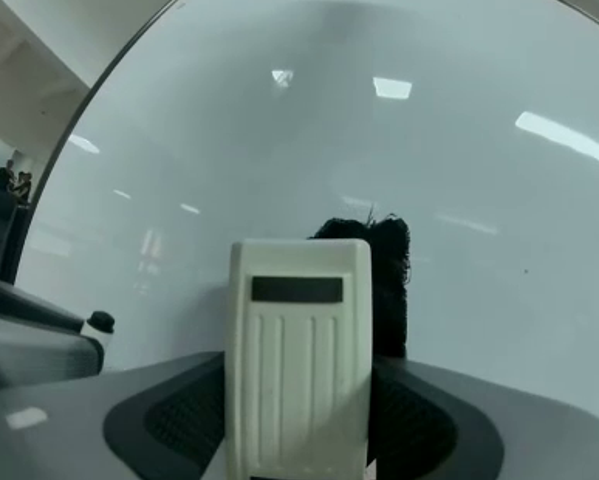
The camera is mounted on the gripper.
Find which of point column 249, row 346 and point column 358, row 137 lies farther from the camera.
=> Point column 358, row 137.
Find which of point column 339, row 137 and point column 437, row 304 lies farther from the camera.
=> Point column 339, row 137.
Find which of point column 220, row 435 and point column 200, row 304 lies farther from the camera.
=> Point column 200, row 304.
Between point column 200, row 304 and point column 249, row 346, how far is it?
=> Approximately 0.065m.
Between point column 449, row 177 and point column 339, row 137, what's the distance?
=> Approximately 0.069m.
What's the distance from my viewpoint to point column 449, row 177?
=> Approximately 0.118m.
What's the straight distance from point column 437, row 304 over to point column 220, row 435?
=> Approximately 0.113m.
